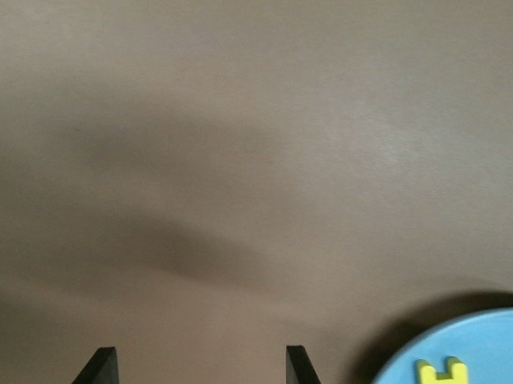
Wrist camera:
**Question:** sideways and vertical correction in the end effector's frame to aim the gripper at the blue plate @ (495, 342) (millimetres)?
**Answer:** Right: 194 mm and down: 32 mm.

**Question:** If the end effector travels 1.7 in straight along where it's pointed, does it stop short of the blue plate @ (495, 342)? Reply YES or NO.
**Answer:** YES.

